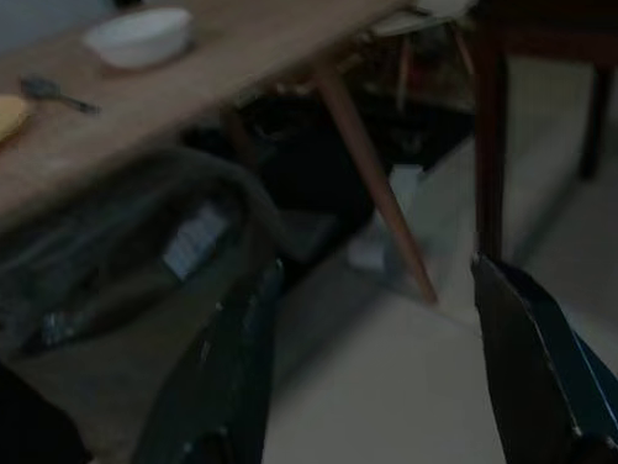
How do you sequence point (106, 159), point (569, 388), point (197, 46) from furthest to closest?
point (197, 46) > point (106, 159) > point (569, 388)

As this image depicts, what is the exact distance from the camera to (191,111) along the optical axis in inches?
21.61

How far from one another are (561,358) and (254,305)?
0.050 meters

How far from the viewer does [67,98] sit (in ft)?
2.131

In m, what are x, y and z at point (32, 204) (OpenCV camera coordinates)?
(-0.254, -0.026, 0.477)

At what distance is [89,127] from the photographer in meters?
0.567

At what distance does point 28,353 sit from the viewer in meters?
0.768

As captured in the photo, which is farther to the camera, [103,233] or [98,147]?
[103,233]

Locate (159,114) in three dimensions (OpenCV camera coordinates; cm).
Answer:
(-16.3, -13.0, 55.6)

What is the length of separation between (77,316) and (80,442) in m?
0.389

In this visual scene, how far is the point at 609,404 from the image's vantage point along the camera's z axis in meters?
0.067

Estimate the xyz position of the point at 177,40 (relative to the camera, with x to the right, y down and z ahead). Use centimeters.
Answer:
(-18.1, -26.4, 69.0)

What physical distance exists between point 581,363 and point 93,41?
763 mm

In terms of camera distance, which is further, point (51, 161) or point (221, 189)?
point (221, 189)

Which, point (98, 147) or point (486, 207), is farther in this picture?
point (486, 207)

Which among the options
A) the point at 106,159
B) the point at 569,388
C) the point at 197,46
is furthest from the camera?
the point at 197,46

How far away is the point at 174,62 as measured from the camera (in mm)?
692

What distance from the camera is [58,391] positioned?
0.820m

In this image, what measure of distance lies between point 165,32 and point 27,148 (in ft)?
0.789

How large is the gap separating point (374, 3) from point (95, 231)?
0.569 metres

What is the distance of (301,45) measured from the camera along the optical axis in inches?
25.29

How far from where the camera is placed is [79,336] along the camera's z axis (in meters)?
0.748
